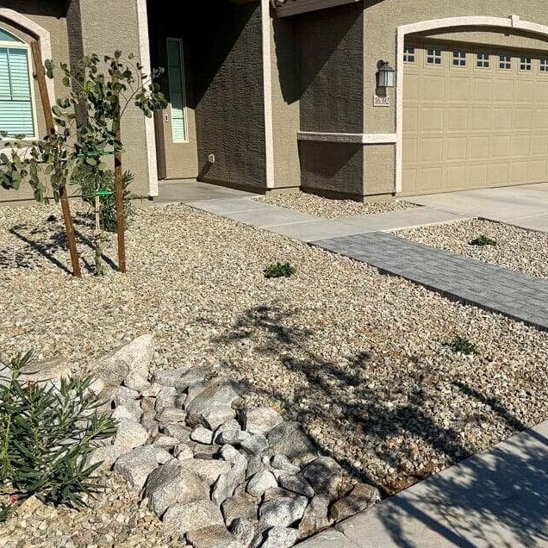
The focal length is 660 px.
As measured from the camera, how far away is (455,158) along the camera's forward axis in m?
12.2

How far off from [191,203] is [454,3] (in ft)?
18.5

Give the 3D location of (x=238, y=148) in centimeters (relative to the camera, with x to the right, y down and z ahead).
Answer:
(-66, -232, 1221)

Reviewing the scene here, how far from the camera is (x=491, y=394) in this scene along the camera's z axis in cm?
428

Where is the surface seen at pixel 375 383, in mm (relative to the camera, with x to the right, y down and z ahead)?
(683, 740, 4486)

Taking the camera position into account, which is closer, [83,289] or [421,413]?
[421,413]

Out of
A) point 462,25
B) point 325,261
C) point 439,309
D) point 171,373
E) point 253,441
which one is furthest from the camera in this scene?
point 462,25

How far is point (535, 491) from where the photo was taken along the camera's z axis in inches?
126

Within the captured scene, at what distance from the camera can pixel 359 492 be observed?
10.8 ft

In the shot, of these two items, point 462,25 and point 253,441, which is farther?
point 462,25

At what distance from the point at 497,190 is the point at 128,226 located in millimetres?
7455

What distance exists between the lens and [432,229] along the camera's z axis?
30.0 ft

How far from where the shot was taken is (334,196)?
37.5 feet

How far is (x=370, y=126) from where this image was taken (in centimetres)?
1054

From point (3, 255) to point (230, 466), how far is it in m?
4.84

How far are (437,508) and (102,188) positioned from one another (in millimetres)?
5652

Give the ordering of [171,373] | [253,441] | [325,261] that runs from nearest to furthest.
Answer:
[253,441] < [171,373] < [325,261]

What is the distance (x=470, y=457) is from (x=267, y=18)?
937 cm

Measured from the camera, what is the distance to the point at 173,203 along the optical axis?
10825 mm

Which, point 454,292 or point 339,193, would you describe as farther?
point 339,193

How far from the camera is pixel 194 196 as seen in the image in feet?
38.5

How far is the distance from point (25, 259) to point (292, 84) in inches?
243

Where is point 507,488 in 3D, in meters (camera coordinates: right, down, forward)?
(1.13, 1.04, 3.23)
